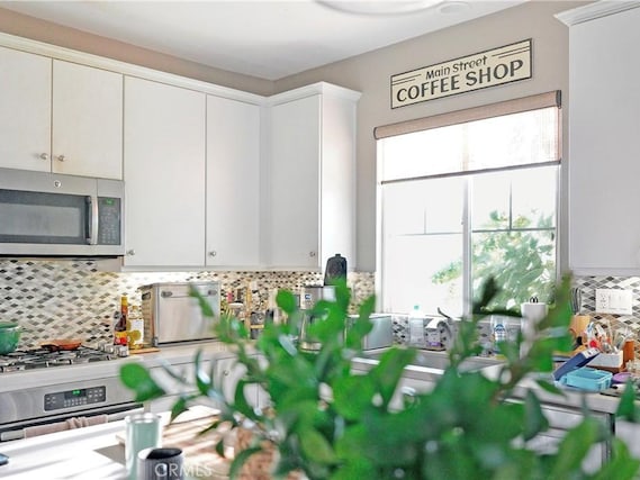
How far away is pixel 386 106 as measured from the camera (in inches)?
148

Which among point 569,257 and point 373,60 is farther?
point 373,60

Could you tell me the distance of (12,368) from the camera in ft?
8.88

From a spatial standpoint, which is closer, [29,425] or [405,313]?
[29,425]

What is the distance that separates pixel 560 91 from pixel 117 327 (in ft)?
8.46

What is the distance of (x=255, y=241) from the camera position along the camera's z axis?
3930 millimetres

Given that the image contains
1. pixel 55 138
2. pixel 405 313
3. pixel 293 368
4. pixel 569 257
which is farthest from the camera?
pixel 405 313

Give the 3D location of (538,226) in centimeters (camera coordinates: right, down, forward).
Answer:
(110, -7, 313)

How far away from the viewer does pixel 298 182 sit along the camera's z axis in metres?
3.78

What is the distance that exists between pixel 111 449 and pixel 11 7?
101 inches

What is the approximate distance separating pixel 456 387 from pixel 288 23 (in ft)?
10.5

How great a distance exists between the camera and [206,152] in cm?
369

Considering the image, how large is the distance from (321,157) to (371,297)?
3104mm

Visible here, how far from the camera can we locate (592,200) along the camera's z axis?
2.57 metres

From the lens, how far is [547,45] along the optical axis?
304 cm

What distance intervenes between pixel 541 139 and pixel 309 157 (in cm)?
133

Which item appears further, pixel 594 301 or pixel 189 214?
pixel 189 214

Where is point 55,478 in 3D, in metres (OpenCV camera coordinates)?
(-0.57, 0.51, 1.35)

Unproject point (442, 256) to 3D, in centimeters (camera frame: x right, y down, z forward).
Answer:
(70, 10, 355)

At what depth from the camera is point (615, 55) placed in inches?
99.3

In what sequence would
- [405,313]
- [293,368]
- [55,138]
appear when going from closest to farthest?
[293,368] → [55,138] → [405,313]

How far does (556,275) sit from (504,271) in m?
0.31

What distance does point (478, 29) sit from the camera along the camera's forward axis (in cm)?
331
